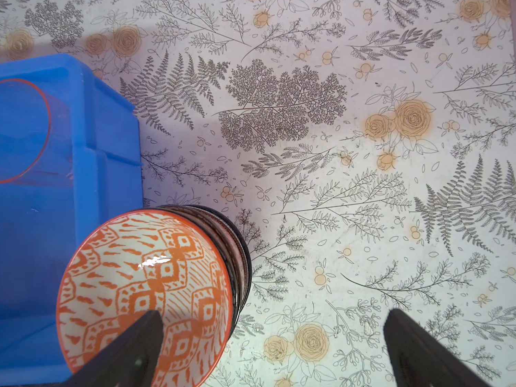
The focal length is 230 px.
from the fingertips, is the orange-patterned bowl seen at (147, 287) under 8 cm away
1: No 2: Yes
1

